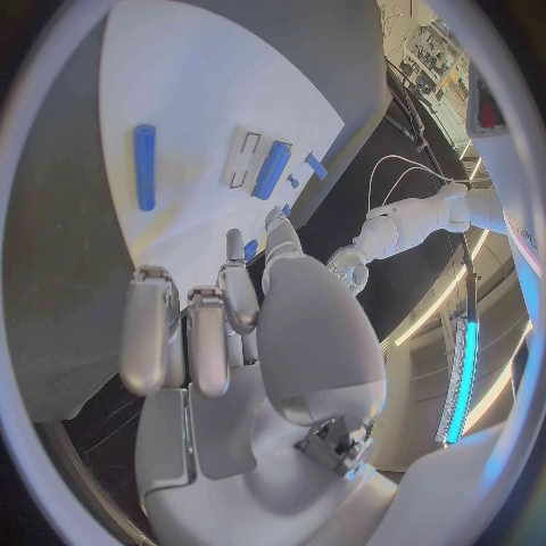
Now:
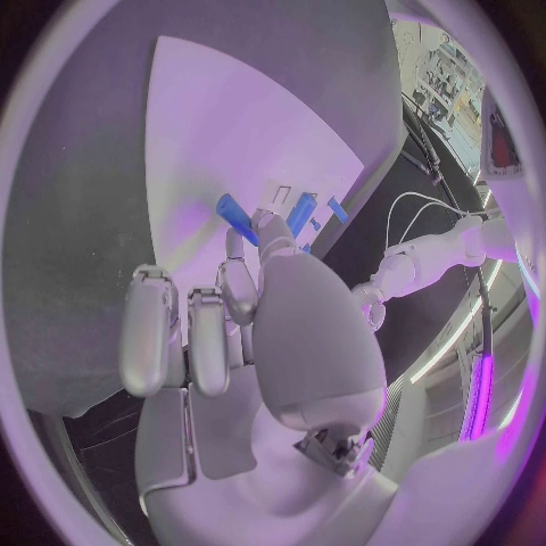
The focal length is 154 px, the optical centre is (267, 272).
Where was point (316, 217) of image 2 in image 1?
[294, 174]
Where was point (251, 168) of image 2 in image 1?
[215, 115]
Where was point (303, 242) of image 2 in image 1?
[282, 202]
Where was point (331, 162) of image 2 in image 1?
[307, 113]
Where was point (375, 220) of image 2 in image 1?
[358, 183]
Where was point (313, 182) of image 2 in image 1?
[287, 134]
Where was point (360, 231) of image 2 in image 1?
[342, 194]
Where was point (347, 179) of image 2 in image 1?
[326, 135]
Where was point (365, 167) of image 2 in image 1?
[346, 125]
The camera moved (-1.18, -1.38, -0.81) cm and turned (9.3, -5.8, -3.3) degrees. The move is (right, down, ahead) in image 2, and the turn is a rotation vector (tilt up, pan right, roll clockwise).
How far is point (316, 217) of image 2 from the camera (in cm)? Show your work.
Same point in image 1: (294, 174)
Lens distortion: too large to triangulate
Depth by eye ~ 29.2 cm
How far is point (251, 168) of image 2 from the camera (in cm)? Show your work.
Same point in image 1: (215, 115)
Lens distortion: too large to triangulate
Depth by eye ~ 11.9 cm
